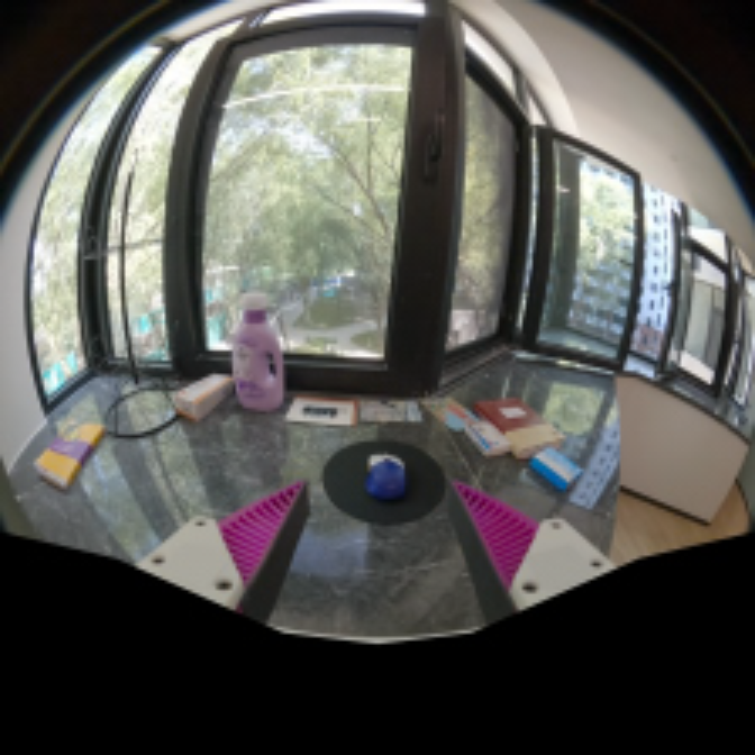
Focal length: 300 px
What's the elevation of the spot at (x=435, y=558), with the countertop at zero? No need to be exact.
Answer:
0 inches
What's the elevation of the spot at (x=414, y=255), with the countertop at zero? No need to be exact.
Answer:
15 inches
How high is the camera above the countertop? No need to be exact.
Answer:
14 inches
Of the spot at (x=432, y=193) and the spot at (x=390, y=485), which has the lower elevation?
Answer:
The spot at (x=390, y=485)
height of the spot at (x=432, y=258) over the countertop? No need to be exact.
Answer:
15 inches
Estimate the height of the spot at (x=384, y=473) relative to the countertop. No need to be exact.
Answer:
2 inches
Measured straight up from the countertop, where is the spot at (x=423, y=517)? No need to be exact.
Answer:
0 inches
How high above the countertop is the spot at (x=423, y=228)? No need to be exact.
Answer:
17 inches
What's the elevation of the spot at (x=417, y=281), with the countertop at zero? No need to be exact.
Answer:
12 inches
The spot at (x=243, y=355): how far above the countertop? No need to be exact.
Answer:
6 inches
